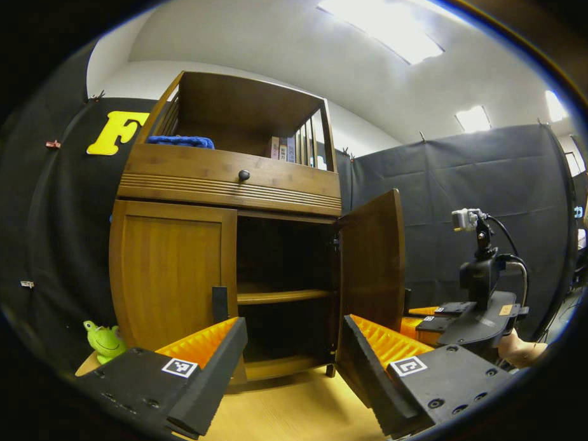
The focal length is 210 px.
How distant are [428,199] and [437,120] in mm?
2282

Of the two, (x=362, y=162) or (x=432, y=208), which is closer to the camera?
(x=432, y=208)

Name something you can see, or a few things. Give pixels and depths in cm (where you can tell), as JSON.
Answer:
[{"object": "pale wooden tabletop", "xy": [293, 405]}, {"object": "tall brown wooden shoe cabinet", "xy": [229, 247], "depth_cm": 41.3}, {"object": "small green frog toy", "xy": [104, 340]}]

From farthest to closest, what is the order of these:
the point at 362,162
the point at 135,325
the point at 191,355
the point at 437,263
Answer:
the point at 362,162
the point at 437,263
the point at 135,325
the point at 191,355

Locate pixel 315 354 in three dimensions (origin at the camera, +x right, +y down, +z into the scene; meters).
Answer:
(0.074, 0.507, 0.537)

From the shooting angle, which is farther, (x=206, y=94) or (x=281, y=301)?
(x=206, y=94)

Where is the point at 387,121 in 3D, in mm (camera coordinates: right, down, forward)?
(1373, -1646, 2431)

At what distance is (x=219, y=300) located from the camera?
357 mm

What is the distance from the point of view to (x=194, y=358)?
75 mm

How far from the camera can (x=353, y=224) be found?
1.612 feet

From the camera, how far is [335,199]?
568mm

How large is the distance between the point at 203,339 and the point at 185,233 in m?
0.327

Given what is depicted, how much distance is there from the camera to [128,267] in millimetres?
301

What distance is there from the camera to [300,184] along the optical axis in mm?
526

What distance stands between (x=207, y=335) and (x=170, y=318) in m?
0.330

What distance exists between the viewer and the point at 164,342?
0.298 m

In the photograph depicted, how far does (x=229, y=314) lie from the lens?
14.65 inches

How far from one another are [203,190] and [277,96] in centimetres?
61.1
